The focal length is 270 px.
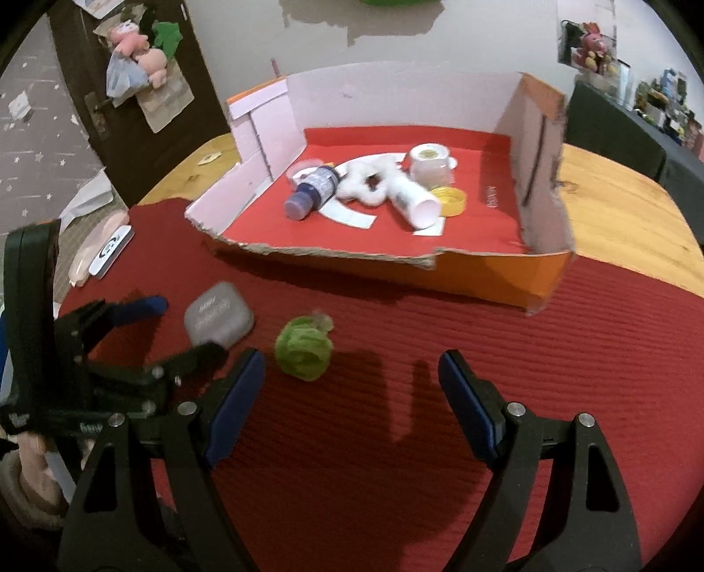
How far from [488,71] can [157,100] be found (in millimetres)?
1429

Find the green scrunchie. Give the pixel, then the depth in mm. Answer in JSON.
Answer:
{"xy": [304, 348], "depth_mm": 132}

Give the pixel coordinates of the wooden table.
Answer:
(625, 211)

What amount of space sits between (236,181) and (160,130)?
1.277 m

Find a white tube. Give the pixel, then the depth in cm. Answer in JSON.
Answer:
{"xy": [416, 200], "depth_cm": 18.0}

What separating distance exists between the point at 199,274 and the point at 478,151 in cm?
31.5

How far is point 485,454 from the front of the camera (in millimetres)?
61

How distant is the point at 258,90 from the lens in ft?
0.745

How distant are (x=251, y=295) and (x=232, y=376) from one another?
11.0cm

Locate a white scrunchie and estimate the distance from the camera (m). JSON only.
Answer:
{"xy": [374, 178], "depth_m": 0.241}

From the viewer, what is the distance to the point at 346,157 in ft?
0.962

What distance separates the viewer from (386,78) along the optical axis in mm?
234

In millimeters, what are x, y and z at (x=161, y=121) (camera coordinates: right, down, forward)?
(-942, -792, 928)

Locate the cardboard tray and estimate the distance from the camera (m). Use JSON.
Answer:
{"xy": [484, 273], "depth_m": 0.121}

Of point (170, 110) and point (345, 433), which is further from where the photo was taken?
point (170, 110)

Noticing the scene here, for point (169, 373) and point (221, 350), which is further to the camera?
point (221, 350)

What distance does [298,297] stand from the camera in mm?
183

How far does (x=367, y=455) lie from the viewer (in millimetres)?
115

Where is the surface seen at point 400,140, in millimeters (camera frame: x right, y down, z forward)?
(58, -165, 285)

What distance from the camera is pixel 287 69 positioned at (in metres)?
1.002

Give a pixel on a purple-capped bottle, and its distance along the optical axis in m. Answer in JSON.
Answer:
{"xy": [315, 189], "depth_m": 0.218}

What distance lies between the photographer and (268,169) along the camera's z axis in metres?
0.285
